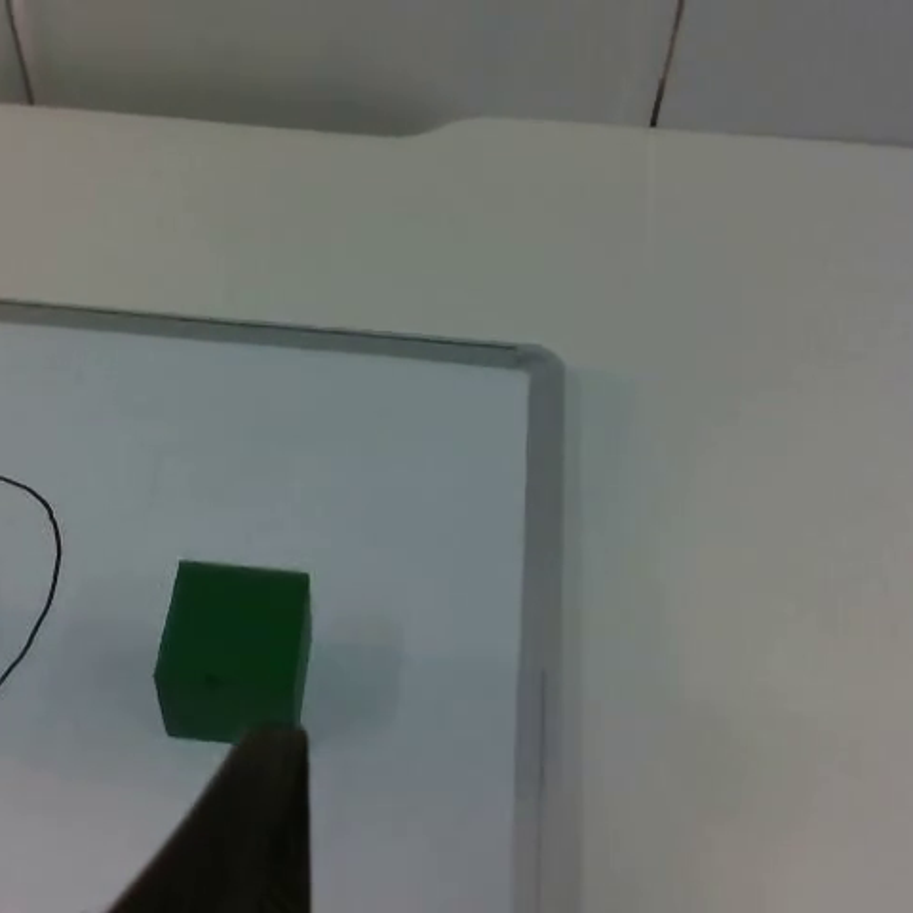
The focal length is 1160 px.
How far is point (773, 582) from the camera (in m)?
0.49
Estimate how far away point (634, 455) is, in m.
0.53
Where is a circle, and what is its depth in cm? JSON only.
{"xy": [48, 552], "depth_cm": 49.6}
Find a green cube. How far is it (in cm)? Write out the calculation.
Position in the image: (233, 649)
Endpoints: (224, 742), (242, 566)
Size in the image = √((242 − 224)² + (742 − 566)²) = 177 px
True size ≈ 6.7 cm
Distance from the camera = focal length × true size ÷ size in the image = 1160 × 6.7 ÷ 177 = 43.9 cm
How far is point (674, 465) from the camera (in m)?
0.53
